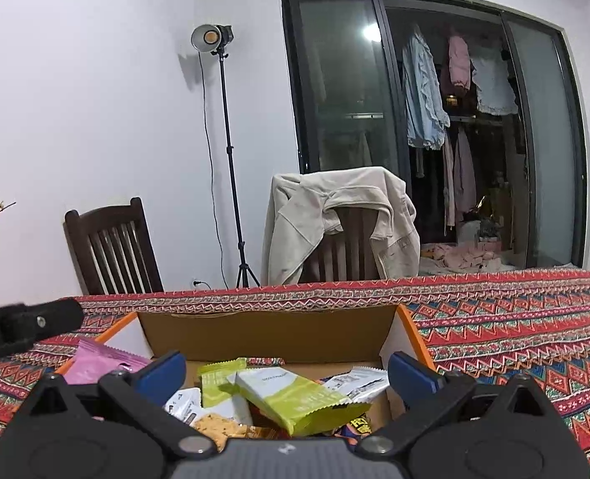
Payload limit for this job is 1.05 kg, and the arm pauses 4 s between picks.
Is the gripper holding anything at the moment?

Nothing clearly held

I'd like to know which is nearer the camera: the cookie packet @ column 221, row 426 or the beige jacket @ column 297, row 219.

The cookie packet

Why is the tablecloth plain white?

The tablecloth isn't plain white; it is mostly red with a colorful geometric pattern.

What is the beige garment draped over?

It is draped over the back of a wooden chair.

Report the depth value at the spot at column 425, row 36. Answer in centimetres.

212.4 cm

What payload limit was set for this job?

The payload limit is 1.05 kg.

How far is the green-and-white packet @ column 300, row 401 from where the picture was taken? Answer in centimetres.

18.3 cm

